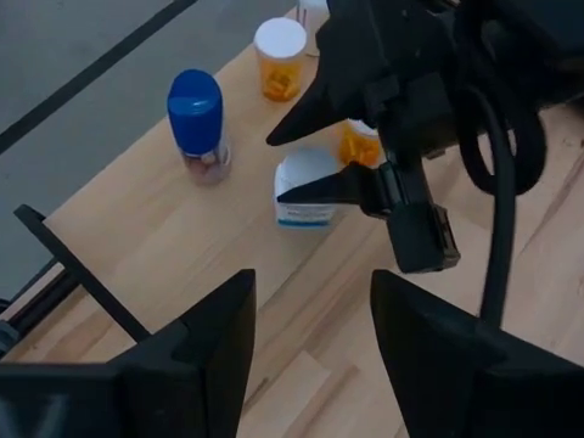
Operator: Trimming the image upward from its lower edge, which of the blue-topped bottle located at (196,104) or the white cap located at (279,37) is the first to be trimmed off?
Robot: the blue-topped bottle
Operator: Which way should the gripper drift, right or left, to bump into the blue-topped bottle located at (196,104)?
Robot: left
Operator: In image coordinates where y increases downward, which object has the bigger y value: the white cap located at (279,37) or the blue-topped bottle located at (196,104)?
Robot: the blue-topped bottle
